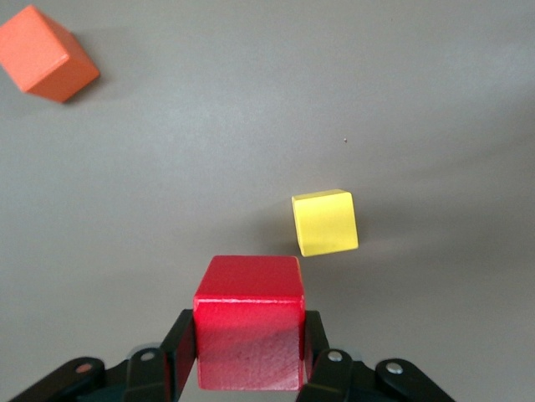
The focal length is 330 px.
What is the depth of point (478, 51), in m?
0.304
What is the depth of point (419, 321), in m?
0.334
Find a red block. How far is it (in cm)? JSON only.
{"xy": [249, 333], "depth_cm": 14.7}
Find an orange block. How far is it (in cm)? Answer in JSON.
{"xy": [47, 54], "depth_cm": 25.8}
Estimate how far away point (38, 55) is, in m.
0.258
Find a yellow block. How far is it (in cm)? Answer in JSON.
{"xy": [325, 220], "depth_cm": 27.5}
